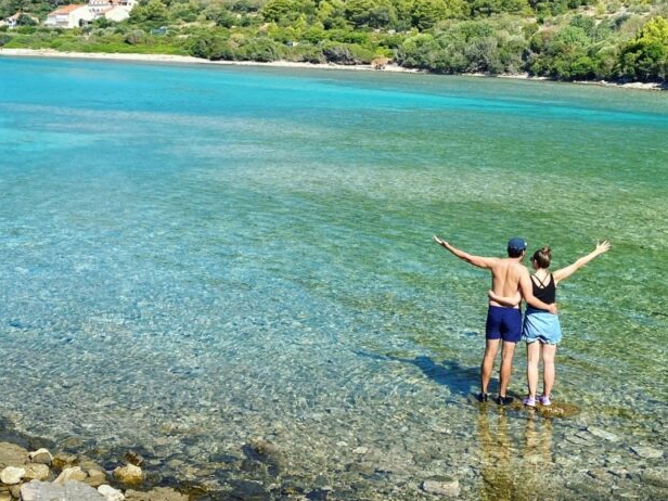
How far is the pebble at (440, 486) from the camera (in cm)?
748.4
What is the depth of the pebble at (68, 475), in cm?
730.9
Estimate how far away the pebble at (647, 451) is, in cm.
830.5
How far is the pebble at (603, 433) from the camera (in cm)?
864.8
